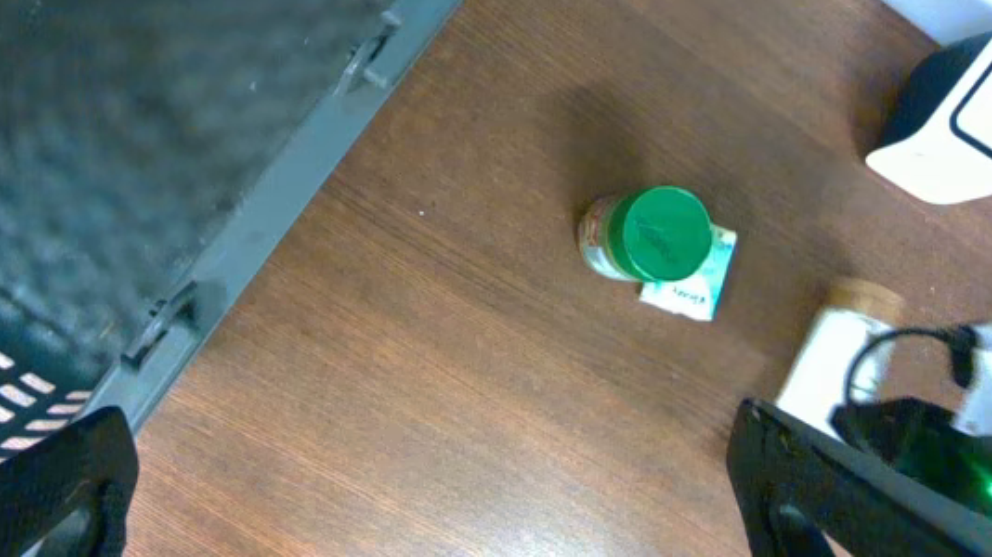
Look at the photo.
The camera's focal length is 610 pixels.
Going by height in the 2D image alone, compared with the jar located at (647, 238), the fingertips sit lower.
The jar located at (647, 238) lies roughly 34.3cm from the fingertips.
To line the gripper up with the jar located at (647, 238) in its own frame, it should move 14.2cm right and 11.6cm down.
